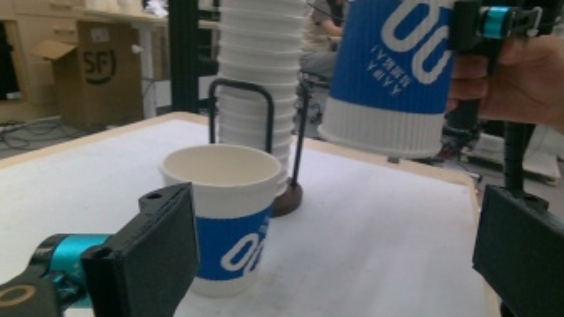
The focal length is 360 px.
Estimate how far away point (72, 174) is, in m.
0.41
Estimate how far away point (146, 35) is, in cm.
207.4
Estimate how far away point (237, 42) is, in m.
0.32
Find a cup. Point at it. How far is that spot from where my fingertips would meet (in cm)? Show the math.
Where the fingertips would meet: at (334, 223), depth ≈ 11.4 cm
Cup: at (231, 171), depth ≈ 27.4 cm
Ahead = object depth - fingertip depth = 27.4 - 11.4 = 16.0 cm
Right of the fingertips ≈ -6.5 cm
Down from the fingertips ≈ -2.9 cm
Total distance = √(ahead² + right² + down²) = √(16.0² + (-6.5)² + (-2.9)²) = 17.5 cm
